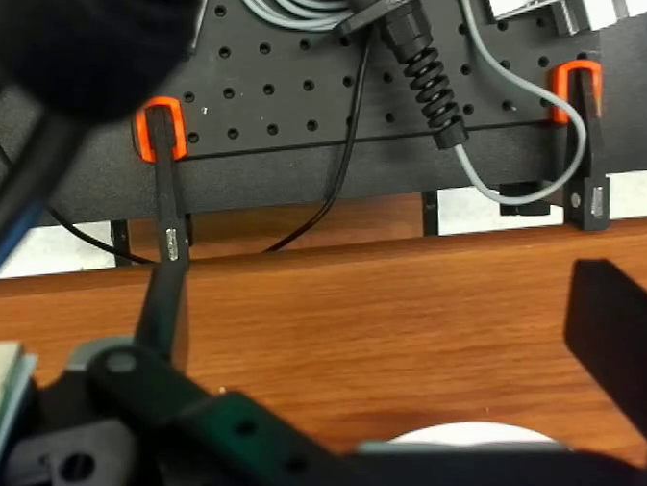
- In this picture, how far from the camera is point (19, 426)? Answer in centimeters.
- Somewhere near 9.9 cm.
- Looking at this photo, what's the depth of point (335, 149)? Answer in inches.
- 18.9 in from the camera.
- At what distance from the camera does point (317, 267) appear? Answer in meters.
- Roughly 0.454 m.
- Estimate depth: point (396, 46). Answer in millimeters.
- 432 mm.
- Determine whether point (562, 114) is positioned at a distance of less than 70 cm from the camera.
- yes
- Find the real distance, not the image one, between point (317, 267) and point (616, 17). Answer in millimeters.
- About 242 mm.
